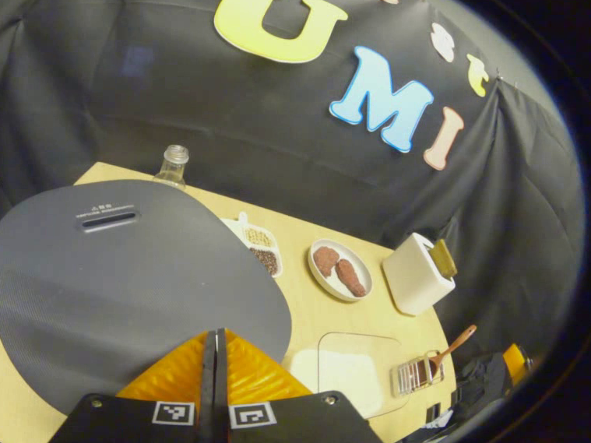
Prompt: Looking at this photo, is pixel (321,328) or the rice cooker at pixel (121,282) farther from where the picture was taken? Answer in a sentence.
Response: As for pixel (321,328) and the rice cooker at pixel (121,282), the farther away is pixel (321,328).

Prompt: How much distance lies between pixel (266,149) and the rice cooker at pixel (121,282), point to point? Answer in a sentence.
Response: The direct distance between pixel (266,149) and the rice cooker at pixel (121,282) works out to 631 millimeters.

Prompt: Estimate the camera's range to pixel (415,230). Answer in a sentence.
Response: Judging by eye, pixel (415,230) is 1206 millimeters from the camera.

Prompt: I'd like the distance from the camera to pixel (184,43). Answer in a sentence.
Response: The camera sees pixel (184,43) at a depth of 405 millimeters.

